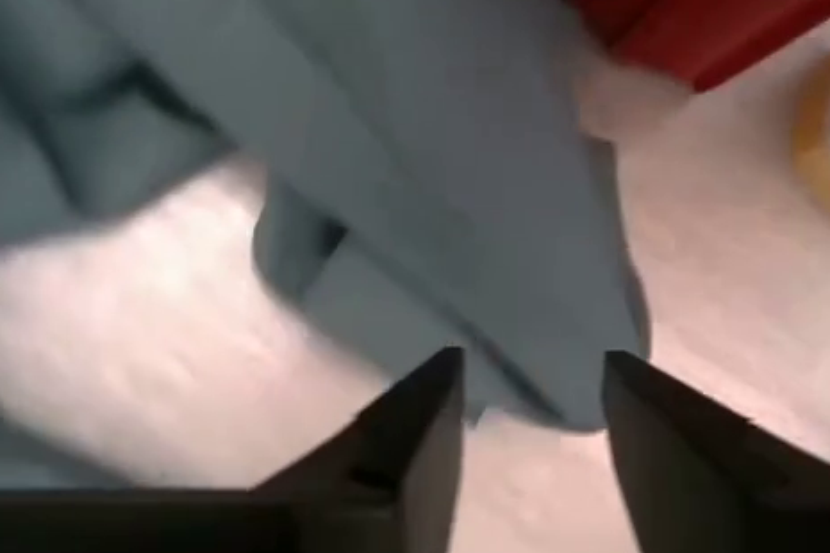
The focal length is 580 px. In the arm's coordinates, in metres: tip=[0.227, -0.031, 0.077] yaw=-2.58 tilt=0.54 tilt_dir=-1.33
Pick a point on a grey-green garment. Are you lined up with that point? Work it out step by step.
Grey-green garment: at (104, 65)
Spot straight below the gripper: (460, 368)
Offset right in the picture ≈ -0.112 m
Offset up in the picture ≈ 0.091 m
Picture right, in the arm's axes = (cos(yaw), sin(yaw)) = (cos(-2.58), sin(-2.58)) = (-0.846, -0.533)
Picture up, in the arm's axes = (-sin(yaw), cos(yaw)) = (0.533, -0.846)
Move = offset right · picture right + offset up · picture up = -0.112 · (-0.846, -0.533) + 0.091 · (0.533, -0.846) = (0.143, -0.017) m
Target = tip + move = (0.227, -0.031) + (0.143, -0.017) = (0.370, -0.048) m
Length of the move = √(0.143² + (-0.017)²) = 0.144 m
Lined up (within 0.02 m)? 0.144 ≥ 0.02, so no
